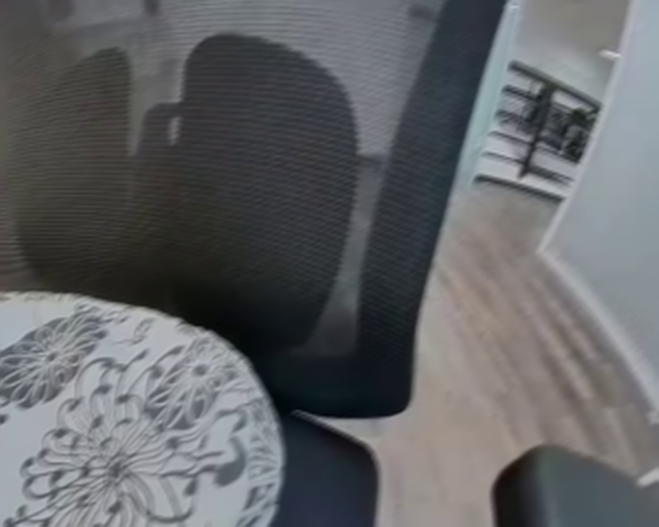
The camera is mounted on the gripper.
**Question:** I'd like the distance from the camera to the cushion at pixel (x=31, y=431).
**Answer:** approx. 0.123 m

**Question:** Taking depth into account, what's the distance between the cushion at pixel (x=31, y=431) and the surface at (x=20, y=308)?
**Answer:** approx. 0.109 m

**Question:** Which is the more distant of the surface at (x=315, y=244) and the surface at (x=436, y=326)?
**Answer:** the surface at (x=436, y=326)

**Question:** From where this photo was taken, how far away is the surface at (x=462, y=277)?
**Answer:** approx. 1.489 m

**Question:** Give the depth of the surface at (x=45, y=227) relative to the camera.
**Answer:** approx. 0.251 m

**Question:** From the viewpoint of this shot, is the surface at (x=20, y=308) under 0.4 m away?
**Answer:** yes

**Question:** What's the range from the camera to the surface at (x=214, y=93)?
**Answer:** approx. 0.232 m

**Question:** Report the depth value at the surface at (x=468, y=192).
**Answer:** approx. 2.498 m

